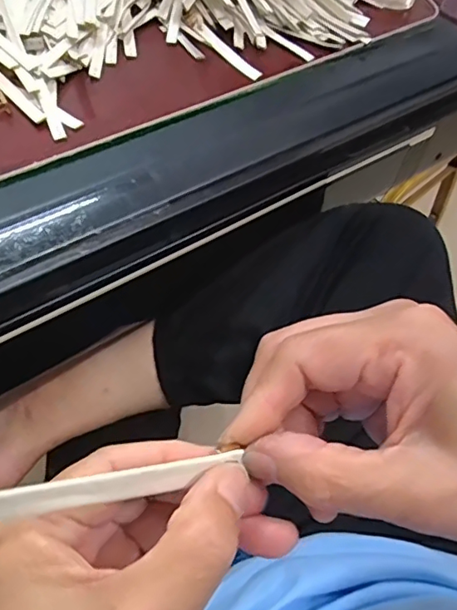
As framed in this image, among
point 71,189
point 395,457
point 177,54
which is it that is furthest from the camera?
point 177,54

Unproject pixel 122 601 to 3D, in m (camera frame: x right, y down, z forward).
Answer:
(-0.030, 0.083, 0.153)

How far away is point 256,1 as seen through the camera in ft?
1.695

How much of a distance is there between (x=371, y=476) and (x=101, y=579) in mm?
88

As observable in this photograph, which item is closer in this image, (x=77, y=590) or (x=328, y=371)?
(x=77, y=590)

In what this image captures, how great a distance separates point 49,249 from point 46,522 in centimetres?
22.6

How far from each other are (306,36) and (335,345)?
442mm

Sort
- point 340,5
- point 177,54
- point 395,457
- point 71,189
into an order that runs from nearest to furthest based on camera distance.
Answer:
point 395,457 → point 71,189 → point 177,54 → point 340,5

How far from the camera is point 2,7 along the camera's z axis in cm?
46.8

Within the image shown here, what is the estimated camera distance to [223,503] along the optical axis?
173 mm

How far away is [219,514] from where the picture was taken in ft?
0.553

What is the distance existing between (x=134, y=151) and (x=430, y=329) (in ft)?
0.994

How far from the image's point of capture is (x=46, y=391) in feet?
1.659

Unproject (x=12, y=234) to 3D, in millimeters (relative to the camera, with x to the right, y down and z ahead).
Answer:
(-146, -47, 356)

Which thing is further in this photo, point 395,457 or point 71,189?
point 71,189

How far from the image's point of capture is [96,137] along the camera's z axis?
0.417 m

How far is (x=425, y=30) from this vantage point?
580 millimetres

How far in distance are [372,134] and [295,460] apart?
0.404 meters

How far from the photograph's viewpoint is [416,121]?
541mm

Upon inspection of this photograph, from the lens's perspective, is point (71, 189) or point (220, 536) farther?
point (71, 189)

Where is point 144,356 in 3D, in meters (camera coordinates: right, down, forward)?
(-0.077, 0.047, 0.496)

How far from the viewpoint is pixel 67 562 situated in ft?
0.537

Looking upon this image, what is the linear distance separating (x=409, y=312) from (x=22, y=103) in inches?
14.55
